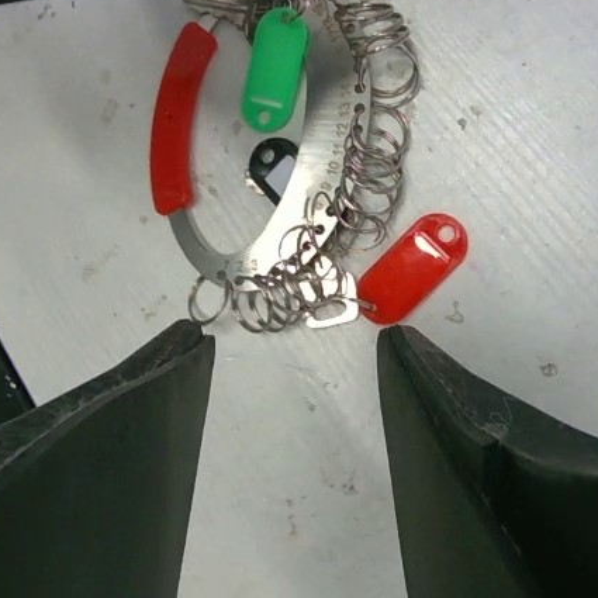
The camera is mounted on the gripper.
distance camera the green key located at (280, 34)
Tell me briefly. 24.3 cm.
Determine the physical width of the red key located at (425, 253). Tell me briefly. 2.2 cm, roughly.
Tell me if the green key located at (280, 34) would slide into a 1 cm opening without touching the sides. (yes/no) No.
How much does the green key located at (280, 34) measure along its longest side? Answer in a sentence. I make the green key located at (280, 34) about 4.9 cm.
